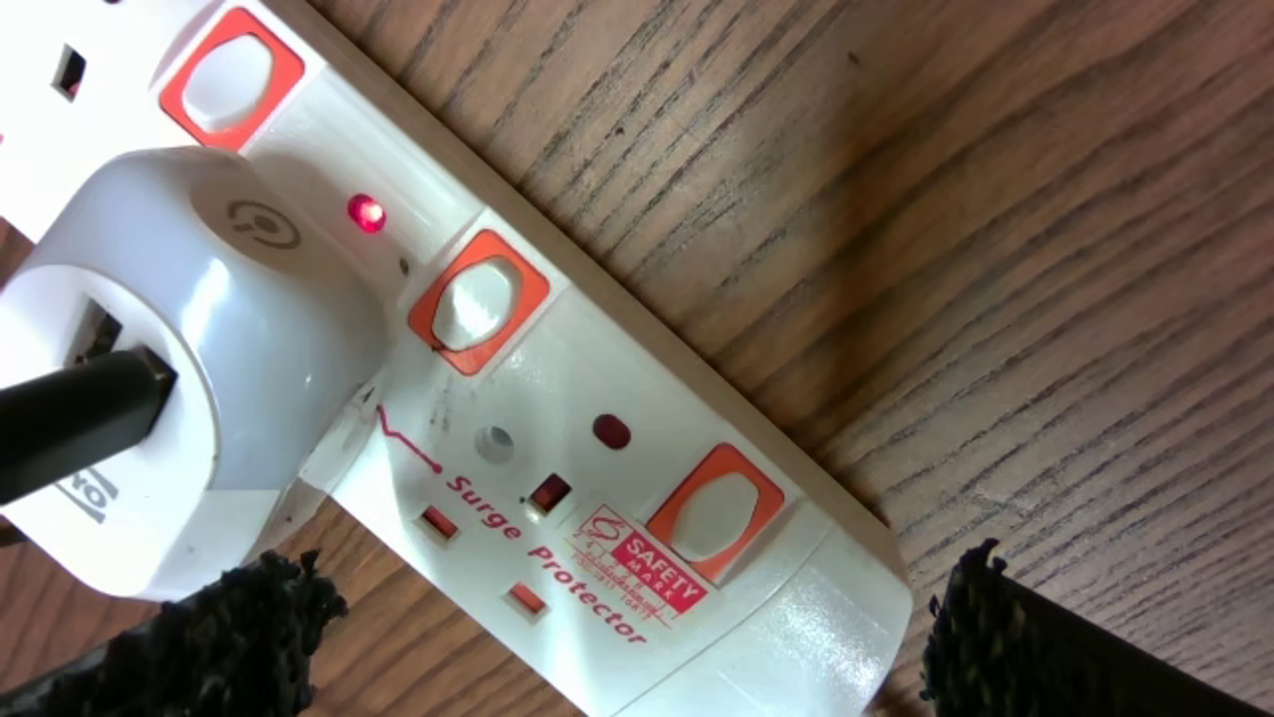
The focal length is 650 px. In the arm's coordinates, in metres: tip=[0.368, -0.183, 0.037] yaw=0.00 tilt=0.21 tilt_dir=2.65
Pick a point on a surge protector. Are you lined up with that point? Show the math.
Surge protector: pixel (657, 449)
Spot straight below the gripper: (652, 518)
Error right in the picture ~ 0.000 m
Error up in the picture ~ 0.013 m
Picture right, in the arm's axes = (cos(yaw), sin(yaw)) = (cos(0.00), sin(0.00)) = (1.000, 0.000)
Picture up, in the arm's axes = (-sin(yaw), cos(yaw)) = (0.000, 1.000)
Move = error right * picture right + error up * picture up = 0.000 * (1.000, 0.000) + 0.013 * (0.000, 1.000) = (0.000, 0.013) m
Goal = tip + move = (0.368, -0.183) + (0.000, 0.013) = (0.368, -0.170) m
Length of the move = sqrt(0.000**2 + 0.013**2) = 0.013 m
Lined up (within 0.02 m)? 0.013 < 0.02, so yes
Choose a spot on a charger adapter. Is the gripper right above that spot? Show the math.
Charger adapter: pixel (200, 359)
Spot straight below the gripper: (652, 518)
Error right in the picture ~ -0.052 m
Error up in the picture ~ 0.038 m
Picture right, in the arm's axes = (cos(yaw), sin(yaw)) = (cos(0.00), sin(0.00)) = (1.000, 0.000)
Picture up, in the arm's axes = (-sin(yaw), cos(yaw)) = (0.000, 1.000)
Move = error right * picture right + error up * picture up = -0.052 * (1.000, 0.000) + 0.038 * (0.000, 1.000) = (-0.052, 0.038) m
Goal = tip + move = (0.368, -0.183) + (-0.052, 0.038) = (0.316, -0.145) m
Length of the move = sqrt((-0.052)**2 + 0.038**2) = 0.064 m
Lined up (within 0.02 m)? 0.064 >= 0.02, so no
